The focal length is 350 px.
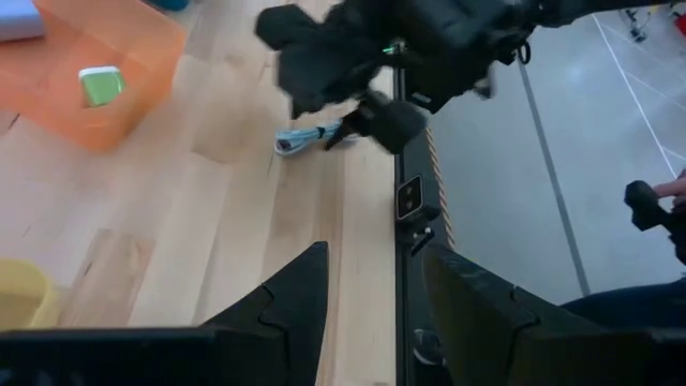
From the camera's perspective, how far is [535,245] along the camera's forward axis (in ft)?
5.810

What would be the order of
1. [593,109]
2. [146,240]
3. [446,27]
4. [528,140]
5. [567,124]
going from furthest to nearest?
[593,109]
[567,124]
[528,140]
[146,240]
[446,27]

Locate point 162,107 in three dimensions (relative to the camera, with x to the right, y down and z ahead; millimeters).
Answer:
(-182, -88, 341)

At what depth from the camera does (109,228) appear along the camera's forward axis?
0.275m

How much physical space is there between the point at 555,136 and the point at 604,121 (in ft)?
2.623

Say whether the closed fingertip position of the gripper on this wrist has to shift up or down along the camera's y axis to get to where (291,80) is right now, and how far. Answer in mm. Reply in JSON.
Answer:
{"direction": "up", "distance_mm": 107}

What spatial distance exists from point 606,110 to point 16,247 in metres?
3.630

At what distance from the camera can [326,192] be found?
38.0 cm

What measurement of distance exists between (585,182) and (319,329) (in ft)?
8.741

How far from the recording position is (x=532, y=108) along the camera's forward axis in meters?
2.380

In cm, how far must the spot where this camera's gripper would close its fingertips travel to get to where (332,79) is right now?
18.9

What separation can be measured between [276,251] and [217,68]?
22.2 cm

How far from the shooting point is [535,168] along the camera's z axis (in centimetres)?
207.3

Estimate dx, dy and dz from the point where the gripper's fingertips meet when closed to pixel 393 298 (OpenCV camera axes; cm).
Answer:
(3.9, 8.6, 24.9)

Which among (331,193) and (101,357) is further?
(331,193)

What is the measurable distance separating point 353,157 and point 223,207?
0.166 metres

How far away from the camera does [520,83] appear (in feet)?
8.117

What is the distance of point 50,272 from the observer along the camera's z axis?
9.73 inches

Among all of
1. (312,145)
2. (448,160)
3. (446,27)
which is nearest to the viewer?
(446,27)

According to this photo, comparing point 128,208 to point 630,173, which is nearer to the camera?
point 128,208

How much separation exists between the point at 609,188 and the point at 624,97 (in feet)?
4.556

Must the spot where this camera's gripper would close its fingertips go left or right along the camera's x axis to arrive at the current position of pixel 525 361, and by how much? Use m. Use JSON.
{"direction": "right", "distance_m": 0.019}

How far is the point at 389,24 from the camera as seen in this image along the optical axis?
10.58 inches

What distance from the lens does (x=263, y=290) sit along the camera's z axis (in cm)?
7.2

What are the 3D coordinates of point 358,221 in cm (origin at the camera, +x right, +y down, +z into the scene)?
(1.4, 2.7, 38.2)

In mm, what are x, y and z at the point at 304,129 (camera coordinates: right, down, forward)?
(-46, -75, 386)

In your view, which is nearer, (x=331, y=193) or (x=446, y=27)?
(x=446, y=27)
